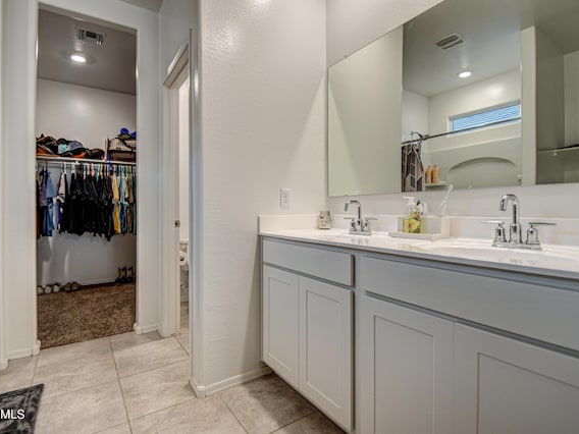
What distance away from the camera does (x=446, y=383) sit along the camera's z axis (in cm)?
86

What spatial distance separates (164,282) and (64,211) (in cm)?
210

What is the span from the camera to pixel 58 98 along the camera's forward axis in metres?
3.75

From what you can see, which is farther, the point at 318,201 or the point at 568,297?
the point at 318,201

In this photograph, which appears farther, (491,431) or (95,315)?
(95,315)

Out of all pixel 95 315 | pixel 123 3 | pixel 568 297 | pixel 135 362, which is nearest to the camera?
pixel 568 297

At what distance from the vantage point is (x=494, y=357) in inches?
30.2

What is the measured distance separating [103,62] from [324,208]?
3.22 m

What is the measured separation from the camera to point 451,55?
1495 mm

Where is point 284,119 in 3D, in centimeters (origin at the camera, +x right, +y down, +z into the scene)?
(-3, -62, 187)

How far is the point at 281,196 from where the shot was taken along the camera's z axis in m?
1.85

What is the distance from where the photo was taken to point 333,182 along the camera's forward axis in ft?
6.73

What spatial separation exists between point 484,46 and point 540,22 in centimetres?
19

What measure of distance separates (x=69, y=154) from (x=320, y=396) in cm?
395

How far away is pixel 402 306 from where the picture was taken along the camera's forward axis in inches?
39.0

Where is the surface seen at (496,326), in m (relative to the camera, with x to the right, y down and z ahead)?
(0.52, 0.28, 0.76)

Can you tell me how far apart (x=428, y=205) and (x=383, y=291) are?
718 mm

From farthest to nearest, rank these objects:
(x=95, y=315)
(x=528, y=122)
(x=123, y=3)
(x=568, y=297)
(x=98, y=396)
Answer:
1. (x=95, y=315)
2. (x=123, y=3)
3. (x=98, y=396)
4. (x=528, y=122)
5. (x=568, y=297)

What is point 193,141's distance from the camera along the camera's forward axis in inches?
64.4

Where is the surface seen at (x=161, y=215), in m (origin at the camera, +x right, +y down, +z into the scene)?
(-1.07, -0.01, 2.39)

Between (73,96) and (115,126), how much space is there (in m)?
0.60

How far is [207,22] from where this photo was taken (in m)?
1.55

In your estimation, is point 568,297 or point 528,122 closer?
point 568,297
